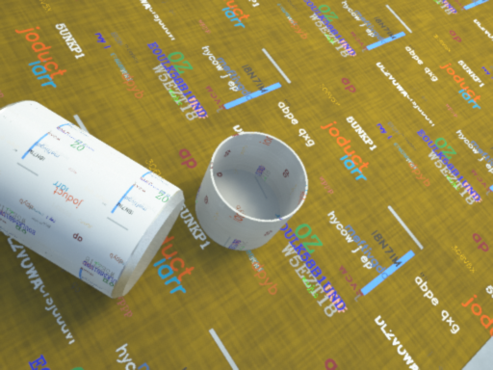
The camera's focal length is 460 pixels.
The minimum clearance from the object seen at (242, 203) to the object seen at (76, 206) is 1.8 cm.
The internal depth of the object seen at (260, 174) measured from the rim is 5.0 cm.
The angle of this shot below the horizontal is 58°.
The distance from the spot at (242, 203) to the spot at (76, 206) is 13.5 cm.
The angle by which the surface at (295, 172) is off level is 90°.
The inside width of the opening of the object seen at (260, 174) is 6.4 cm.
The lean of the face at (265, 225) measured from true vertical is 1°.
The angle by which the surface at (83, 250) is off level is 54°.
